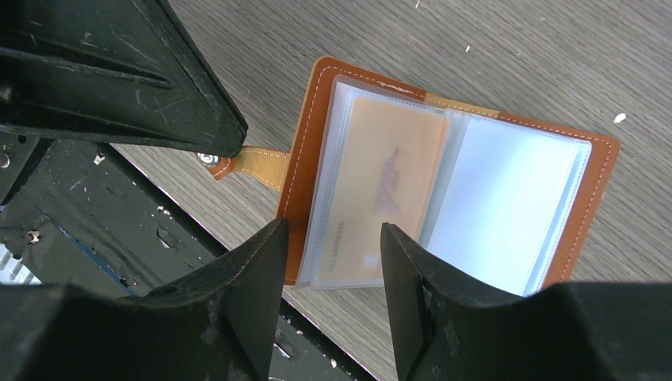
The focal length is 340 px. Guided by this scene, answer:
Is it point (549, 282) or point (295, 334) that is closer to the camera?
point (549, 282)

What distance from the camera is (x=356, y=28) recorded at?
0.598 feet

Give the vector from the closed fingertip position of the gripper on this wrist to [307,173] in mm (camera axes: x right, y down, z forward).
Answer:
(-10, -25, -4)

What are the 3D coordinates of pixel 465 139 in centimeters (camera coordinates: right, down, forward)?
(6.4, -2.6, 17.1)

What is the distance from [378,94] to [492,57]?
7.0 cm

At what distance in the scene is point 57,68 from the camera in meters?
0.107

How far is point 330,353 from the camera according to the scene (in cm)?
20.6

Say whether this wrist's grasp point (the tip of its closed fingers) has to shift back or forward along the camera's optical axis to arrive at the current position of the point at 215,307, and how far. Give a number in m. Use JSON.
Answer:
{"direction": "back", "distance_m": 0.084}

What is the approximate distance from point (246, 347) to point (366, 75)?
0.112m

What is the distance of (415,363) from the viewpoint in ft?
0.273

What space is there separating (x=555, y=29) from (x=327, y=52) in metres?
0.114

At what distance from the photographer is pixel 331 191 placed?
15.1cm

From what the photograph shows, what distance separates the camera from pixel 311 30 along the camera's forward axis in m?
0.187

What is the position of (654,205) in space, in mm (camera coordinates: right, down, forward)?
(156, 7, 167)

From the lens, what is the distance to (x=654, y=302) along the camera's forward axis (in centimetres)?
3.3

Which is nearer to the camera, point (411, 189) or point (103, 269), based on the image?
point (411, 189)

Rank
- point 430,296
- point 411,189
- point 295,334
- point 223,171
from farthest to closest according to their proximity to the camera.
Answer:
1. point 295,334
2. point 411,189
3. point 223,171
4. point 430,296

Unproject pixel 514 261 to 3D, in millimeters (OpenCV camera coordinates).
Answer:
(92, 36, 177)

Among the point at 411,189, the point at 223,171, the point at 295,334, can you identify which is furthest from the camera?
the point at 295,334

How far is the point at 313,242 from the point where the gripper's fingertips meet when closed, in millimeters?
12

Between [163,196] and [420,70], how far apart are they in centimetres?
17.0

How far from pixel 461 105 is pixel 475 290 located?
120 millimetres

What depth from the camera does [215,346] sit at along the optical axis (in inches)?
2.57

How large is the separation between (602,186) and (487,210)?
56mm

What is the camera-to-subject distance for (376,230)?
6.62 inches

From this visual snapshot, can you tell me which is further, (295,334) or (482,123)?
(295,334)

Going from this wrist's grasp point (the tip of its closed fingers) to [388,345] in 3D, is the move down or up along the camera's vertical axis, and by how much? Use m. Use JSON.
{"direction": "down", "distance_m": 0.073}
